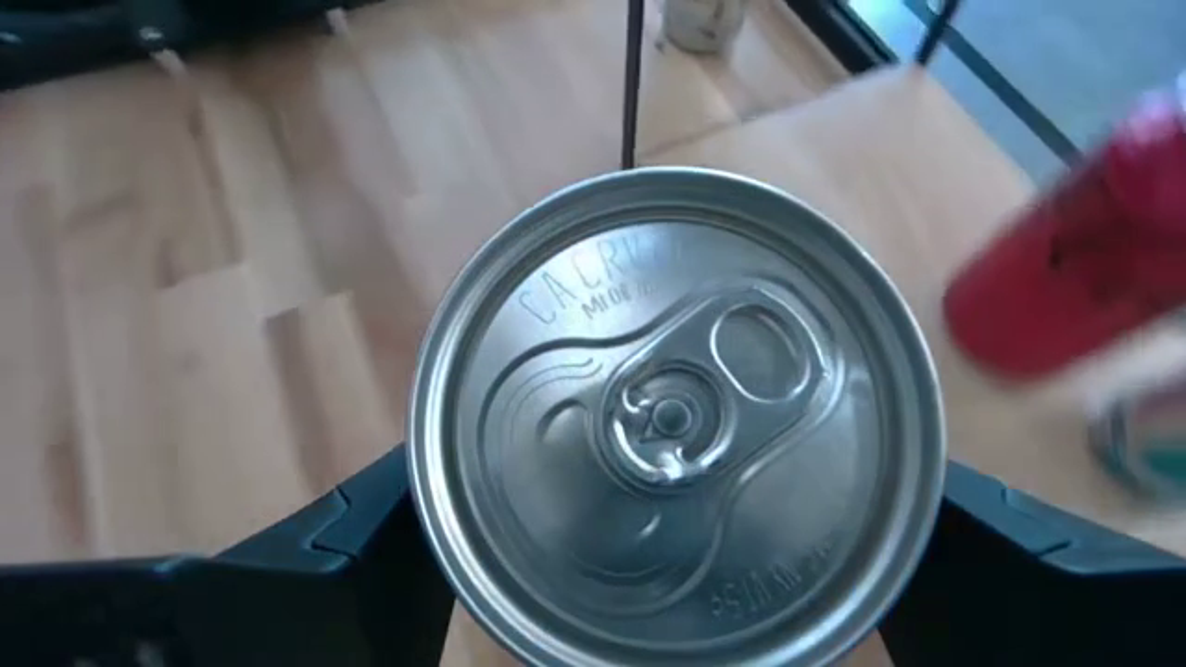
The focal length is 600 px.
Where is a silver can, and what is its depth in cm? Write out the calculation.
Location: (677, 417)
Edges: (410, 416), (940, 416)
Apparent size = 940 - 410 = 530 px
Actual size: about 5.8 cm
Depth = focal length * actual size / apparent size = 600 * 5.8 / 530 = 6.6 cm
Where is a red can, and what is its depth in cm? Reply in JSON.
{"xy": [1077, 276], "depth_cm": 22.2}
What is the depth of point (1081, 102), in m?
1.670
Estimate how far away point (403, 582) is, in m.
0.069
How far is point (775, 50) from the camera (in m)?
0.427
